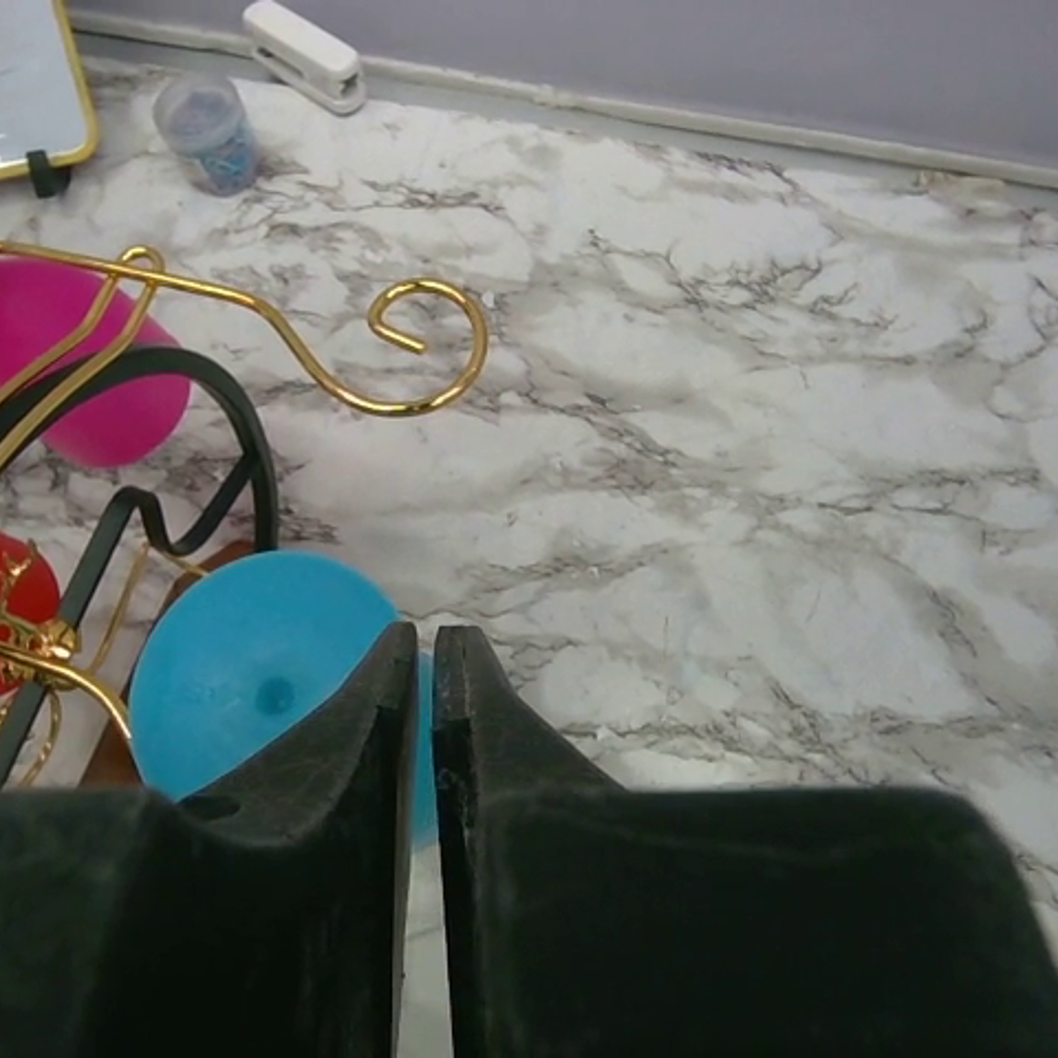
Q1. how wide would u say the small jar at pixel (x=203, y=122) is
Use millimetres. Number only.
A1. 53

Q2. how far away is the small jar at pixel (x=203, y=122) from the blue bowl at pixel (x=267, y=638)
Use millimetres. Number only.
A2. 480

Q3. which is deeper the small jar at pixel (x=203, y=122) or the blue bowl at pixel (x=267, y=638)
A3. small jar

